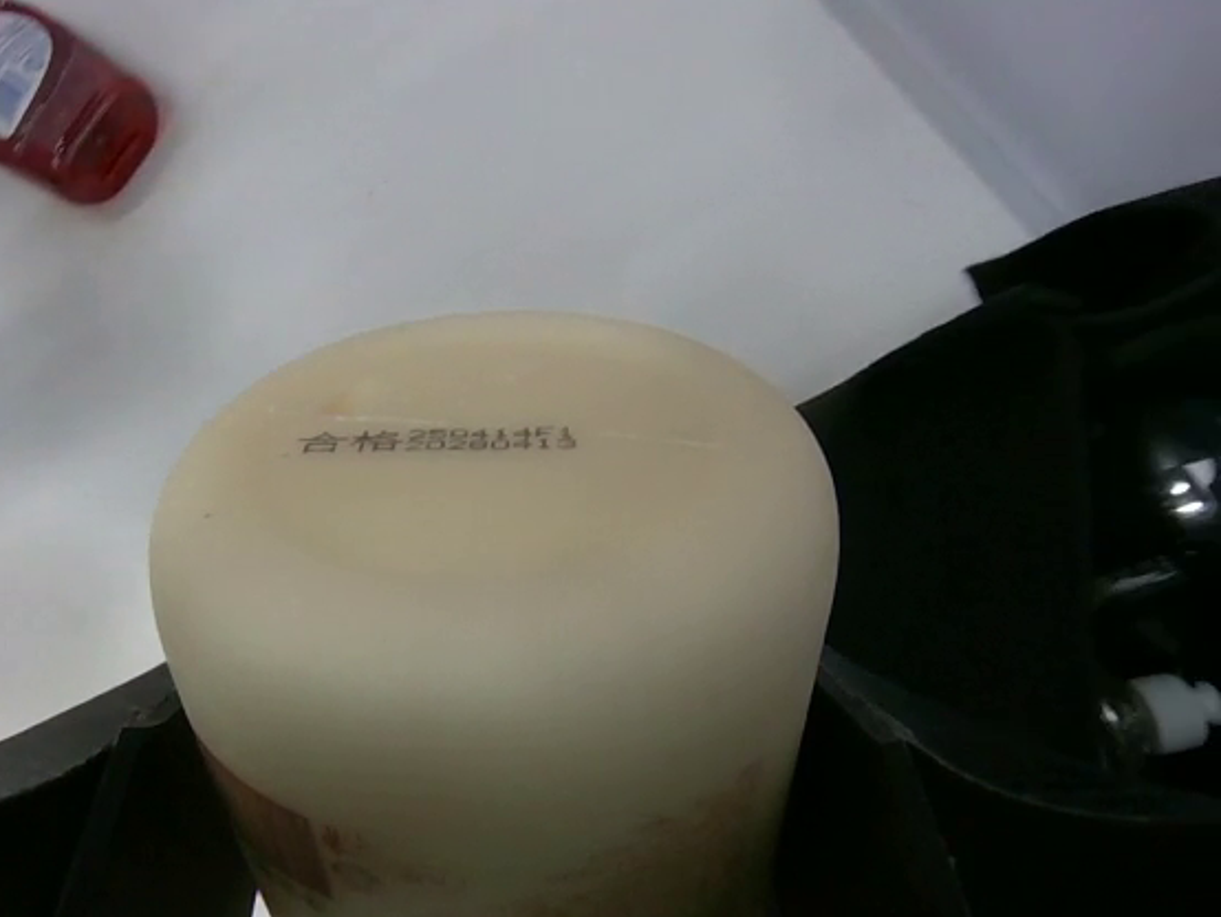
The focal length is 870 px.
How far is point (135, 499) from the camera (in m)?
0.494
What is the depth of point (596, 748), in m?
0.074
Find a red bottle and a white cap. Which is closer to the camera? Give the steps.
Red bottle: at (23, 91), depth: about 48.7 cm
White cap: at (1184, 710), depth: about 33.9 cm
Depths: 33.9 < 48.7
Closer: white cap
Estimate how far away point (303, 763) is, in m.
0.076
